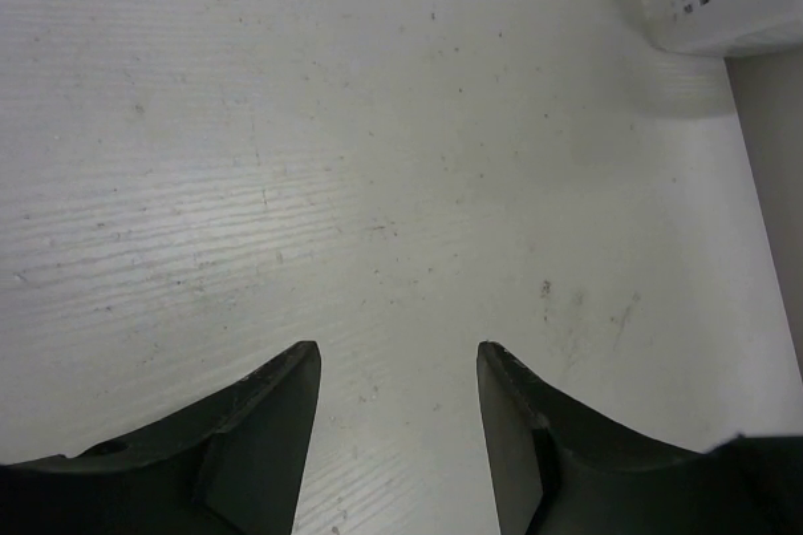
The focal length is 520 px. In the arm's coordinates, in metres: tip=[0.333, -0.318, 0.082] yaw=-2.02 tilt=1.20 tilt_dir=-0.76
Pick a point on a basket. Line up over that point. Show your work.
Basket: at (714, 4)
Spot straight below the gripper: (293, 367)
Gap right in the image ≈ 0.289 m
Gap up in the image ≈ 0.274 m
Image right, in the arm's axes = (cos(yaw), sin(yaw)) = (cos(-2.02), sin(-2.02)) = (-0.434, -0.901)
Image up, in the arm's axes = (-sin(yaw), cos(yaw)) = (0.901, -0.434)
Move = gap right · image right + gap up · image up = 0.289 · (-0.434, -0.901) + 0.274 · (0.901, -0.434) = (0.121, -0.379) m
New position = tip + move = (0.333, -0.318) + (0.121, -0.379) = (0.454, -0.697) m
Distance to move = √(0.121² + (-0.379)²) = 0.398 m
Lined up already (within 0.02 m)? 0.398 ≥ 0.02, so no
